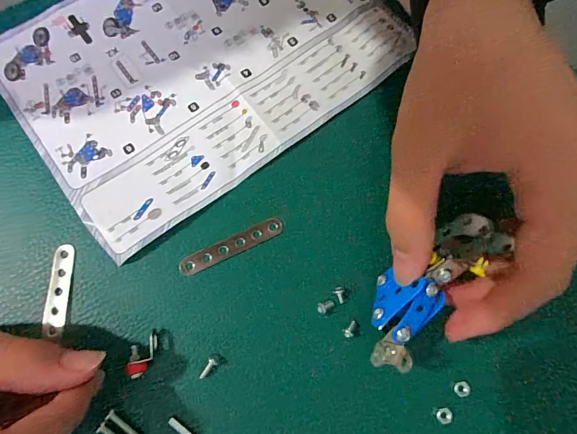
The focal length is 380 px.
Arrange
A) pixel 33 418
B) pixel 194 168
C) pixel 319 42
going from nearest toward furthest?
pixel 33 418, pixel 194 168, pixel 319 42

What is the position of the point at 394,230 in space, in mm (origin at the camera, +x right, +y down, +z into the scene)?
(49, 6, 178)

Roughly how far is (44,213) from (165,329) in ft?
0.41

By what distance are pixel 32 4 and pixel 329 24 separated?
7.55 inches

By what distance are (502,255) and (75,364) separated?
18.4cm

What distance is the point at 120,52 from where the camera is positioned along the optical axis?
24.2 centimetres

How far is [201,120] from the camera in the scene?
23.0cm

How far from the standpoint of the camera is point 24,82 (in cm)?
23.4

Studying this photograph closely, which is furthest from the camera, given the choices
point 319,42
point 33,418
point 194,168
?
point 319,42

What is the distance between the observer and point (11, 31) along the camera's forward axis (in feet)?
0.79

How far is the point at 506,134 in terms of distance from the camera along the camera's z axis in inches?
5.92

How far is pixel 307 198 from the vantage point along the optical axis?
0.756 feet

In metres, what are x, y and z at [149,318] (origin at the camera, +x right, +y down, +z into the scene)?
(-0.073, 0.053, 0.201)

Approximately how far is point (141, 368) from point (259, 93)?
0.17m

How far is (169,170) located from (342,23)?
146 mm

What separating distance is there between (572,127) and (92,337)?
0.23 metres

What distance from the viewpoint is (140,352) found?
193 mm

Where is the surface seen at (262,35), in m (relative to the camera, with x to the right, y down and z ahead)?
(-0.016, -0.116, 0.244)

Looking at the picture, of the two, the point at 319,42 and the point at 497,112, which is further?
the point at 319,42

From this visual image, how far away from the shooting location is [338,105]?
0.23m

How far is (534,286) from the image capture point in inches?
5.94

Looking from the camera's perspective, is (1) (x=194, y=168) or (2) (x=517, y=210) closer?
(2) (x=517, y=210)

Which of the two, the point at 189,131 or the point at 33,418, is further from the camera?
the point at 189,131
